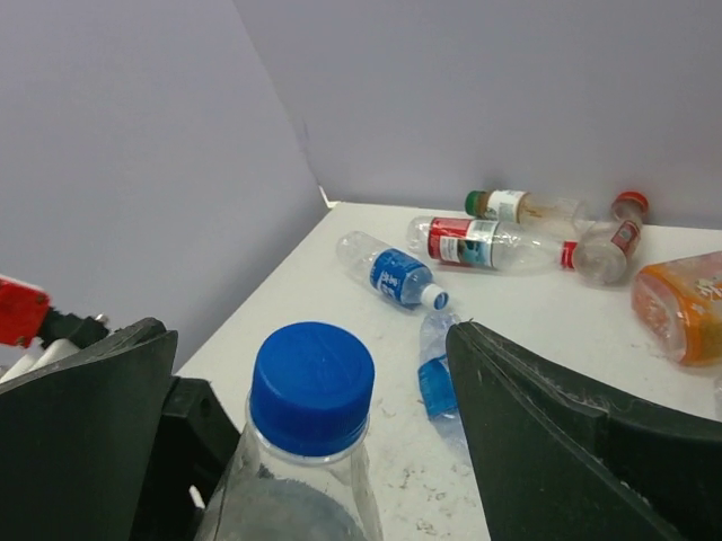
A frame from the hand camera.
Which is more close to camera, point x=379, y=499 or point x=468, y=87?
point x=379, y=499
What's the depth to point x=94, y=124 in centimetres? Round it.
~64 cm
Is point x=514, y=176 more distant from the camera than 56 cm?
yep
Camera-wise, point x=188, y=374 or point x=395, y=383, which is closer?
point x=395, y=383
